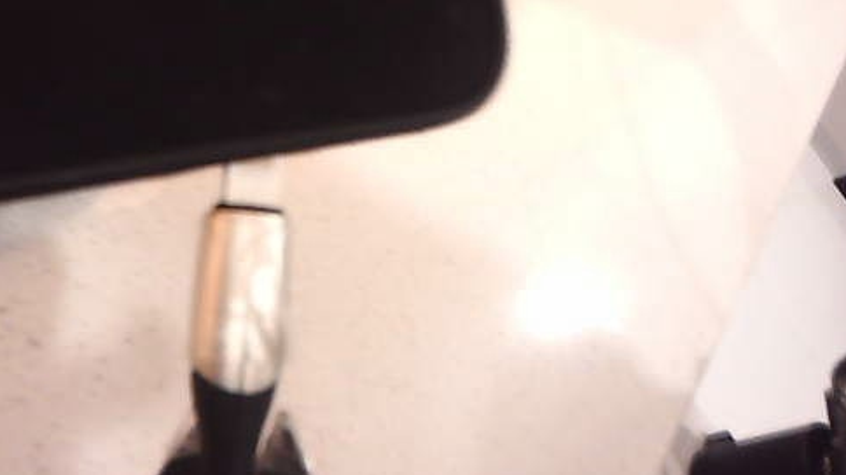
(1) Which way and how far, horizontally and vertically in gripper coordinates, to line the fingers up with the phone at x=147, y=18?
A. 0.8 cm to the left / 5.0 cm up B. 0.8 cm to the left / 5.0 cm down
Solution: A. 0.8 cm to the left / 5.0 cm up
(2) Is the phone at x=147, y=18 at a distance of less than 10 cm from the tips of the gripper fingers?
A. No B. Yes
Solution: B. Yes
